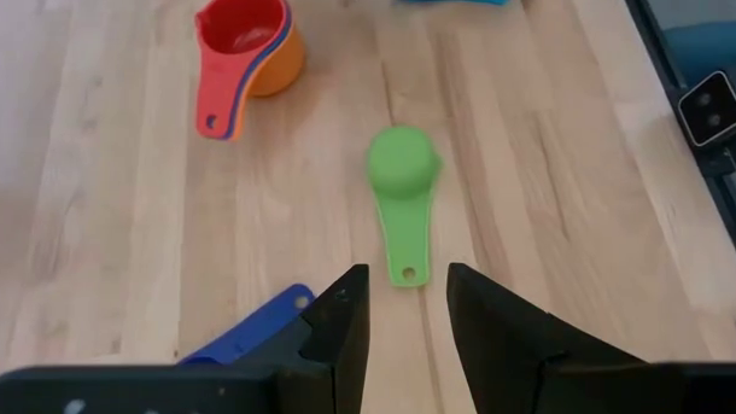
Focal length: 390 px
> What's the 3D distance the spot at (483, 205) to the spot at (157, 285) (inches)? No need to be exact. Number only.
11
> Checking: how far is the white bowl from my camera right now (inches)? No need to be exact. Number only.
no white bowl in view
